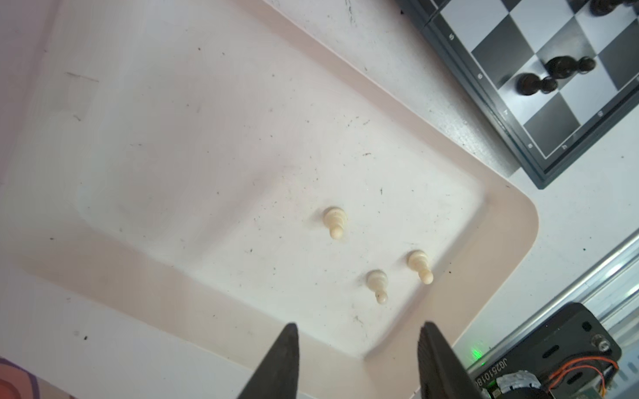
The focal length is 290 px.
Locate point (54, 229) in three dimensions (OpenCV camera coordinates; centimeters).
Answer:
(-16.2, 1.6, 20.6)

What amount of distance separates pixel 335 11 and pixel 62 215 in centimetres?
21.0

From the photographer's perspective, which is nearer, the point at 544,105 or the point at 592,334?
the point at 544,105

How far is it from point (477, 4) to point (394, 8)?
0.047 meters

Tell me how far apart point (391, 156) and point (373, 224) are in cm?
4.8

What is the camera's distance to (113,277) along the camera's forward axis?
208mm

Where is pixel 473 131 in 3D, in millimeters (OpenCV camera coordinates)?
(106, -43, 184)

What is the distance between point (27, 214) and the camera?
0.628 feet

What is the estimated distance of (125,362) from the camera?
263 millimetres

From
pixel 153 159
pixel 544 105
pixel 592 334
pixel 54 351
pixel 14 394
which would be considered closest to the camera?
pixel 544 105

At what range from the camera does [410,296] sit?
228mm

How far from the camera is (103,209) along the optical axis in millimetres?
217

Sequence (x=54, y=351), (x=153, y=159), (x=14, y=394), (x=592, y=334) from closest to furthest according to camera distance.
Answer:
(x=153, y=159) → (x=592, y=334) → (x=54, y=351) → (x=14, y=394)

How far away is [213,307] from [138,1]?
0.184 meters

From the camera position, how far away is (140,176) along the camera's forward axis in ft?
0.681

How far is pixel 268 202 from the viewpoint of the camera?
20.7cm

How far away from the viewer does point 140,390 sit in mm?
274

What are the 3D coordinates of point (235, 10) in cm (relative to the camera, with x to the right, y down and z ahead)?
(-4.7, -10.2, 16.8)

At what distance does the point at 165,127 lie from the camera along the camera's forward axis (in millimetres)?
195

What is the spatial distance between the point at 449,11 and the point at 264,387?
17.5cm

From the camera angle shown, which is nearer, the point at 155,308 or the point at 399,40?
the point at 399,40

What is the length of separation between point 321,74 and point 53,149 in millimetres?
155

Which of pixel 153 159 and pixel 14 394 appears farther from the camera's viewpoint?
pixel 14 394
